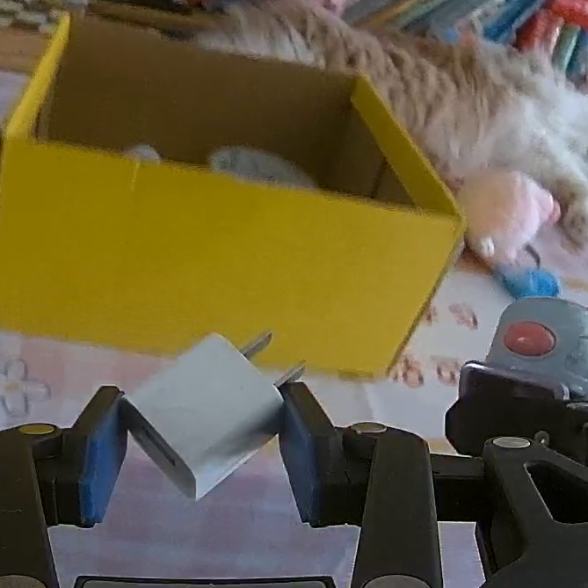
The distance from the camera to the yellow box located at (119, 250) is 31.9 cm.
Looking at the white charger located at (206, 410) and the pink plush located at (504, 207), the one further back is the pink plush.
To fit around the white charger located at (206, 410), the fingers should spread 2.9 cm.
